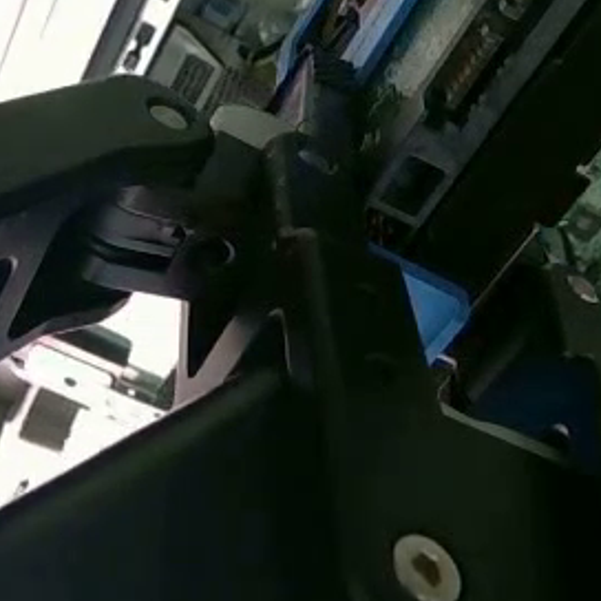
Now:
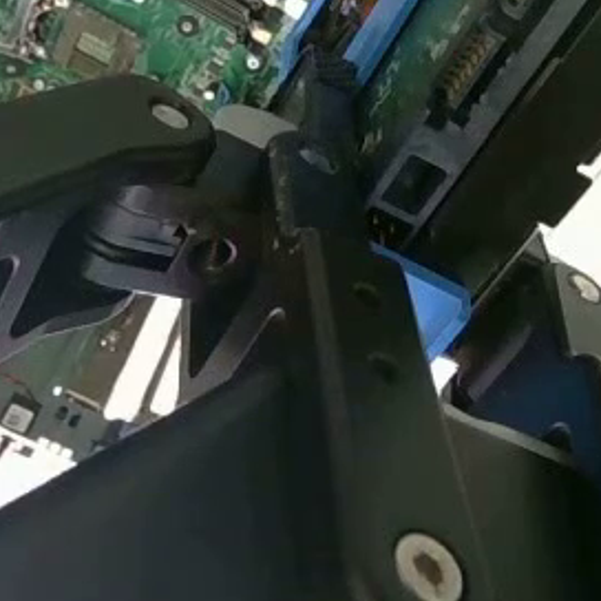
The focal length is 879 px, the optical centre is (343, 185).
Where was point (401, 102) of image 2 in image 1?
moved
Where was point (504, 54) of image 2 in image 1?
moved
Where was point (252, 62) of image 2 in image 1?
hidden
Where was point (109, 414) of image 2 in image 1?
hidden
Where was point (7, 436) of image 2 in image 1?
hidden
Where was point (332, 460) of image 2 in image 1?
on the gripper
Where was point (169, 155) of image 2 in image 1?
on the gripper
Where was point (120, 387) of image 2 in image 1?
hidden
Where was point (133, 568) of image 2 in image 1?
on the gripper
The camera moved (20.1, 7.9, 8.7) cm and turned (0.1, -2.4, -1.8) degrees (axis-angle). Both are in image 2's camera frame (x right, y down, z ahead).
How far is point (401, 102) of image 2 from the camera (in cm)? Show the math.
Same point in image 1: it moved, so can't triangulate
Depth ≈ 13.2 cm
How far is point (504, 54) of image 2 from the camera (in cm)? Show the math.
Same point in image 1: it moved, so can't triangulate
Depth ≈ 11.6 cm
